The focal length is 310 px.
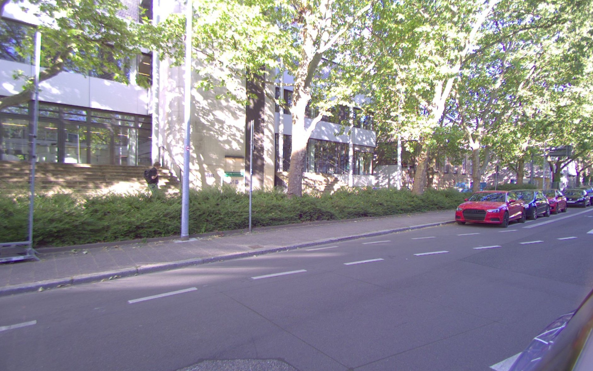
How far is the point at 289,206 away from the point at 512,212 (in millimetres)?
9004

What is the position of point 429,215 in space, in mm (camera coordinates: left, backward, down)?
(-6338, -15021, 1368)

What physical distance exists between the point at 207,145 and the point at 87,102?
287 inches

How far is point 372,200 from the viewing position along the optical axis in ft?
47.6

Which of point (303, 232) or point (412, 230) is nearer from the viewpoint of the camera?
point (303, 232)

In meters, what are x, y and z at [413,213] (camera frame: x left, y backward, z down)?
(-5.75, -15.39, 1.33)

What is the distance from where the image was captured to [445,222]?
43.8 feet

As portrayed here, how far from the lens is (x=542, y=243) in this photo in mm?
8346

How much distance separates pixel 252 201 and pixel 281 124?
11.8 m

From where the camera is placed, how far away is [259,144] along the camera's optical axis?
62.9ft

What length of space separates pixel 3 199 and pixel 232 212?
17.3 ft

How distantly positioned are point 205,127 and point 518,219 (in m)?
16.0

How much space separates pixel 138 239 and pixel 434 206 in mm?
14739

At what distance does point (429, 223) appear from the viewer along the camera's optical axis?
1258 centimetres

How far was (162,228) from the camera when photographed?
789 cm

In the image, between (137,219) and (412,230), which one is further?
(412,230)

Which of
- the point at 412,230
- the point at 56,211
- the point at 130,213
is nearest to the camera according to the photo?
the point at 56,211

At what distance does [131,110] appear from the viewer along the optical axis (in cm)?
1887

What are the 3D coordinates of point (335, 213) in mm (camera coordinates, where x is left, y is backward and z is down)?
(-1503, -12015, 1038)

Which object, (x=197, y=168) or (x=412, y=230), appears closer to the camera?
(x=412, y=230)

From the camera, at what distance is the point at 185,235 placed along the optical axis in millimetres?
7913

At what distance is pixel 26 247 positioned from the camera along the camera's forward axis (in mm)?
6040

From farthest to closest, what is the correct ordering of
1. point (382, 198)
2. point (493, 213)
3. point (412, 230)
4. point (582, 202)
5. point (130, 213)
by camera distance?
point (582, 202) → point (382, 198) → point (493, 213) → point (412, 230) → point (130, 213)
